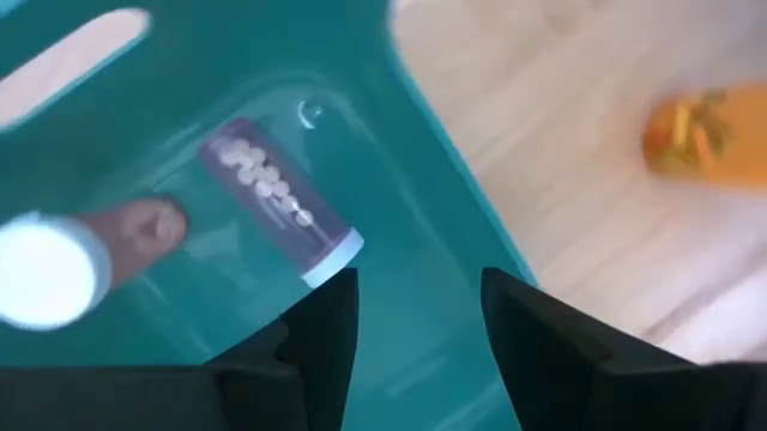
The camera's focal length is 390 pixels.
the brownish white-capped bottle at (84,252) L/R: left
